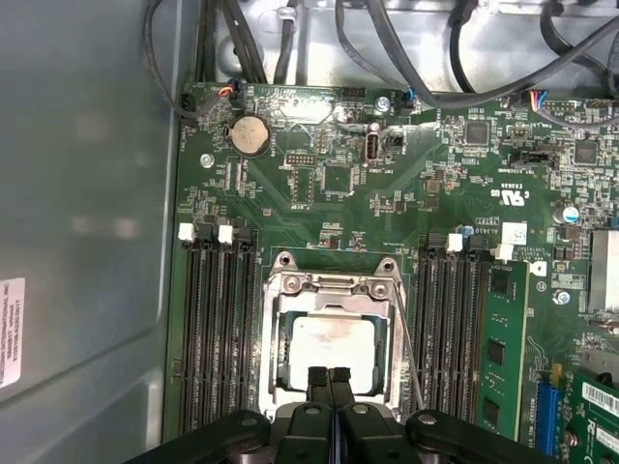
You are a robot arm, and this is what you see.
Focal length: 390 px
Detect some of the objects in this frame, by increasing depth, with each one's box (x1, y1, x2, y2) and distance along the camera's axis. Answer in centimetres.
- black cable: [365, 0, 619, 109], 15.2 cm
- green expansion card: [559, 372, 619, 464], 17.0 cm
- black cable: [142, 0, 202, 119], 17.0 cm
- black cable: [536, 108, 619, 130], 18.9 cm
- black cable: [540, 0, 607, 87], 19.3 cm
- green expansion card: [163, 83, 619, 454], 20.7 cm
- black cable: [449, 23, 476, 94], 21.0 cm
- black cable: [224, 0, 267, 83], 21.8 cm
- black cable: [222, 3, 257, 83], 22.0 cm
- black cable: [335, 0, 406, 90], 22.3 cm
- black cable: [274, 0, 298, 85], 22.5 cm
- black cable: [193, 0, 210, 80], 22.5 cm

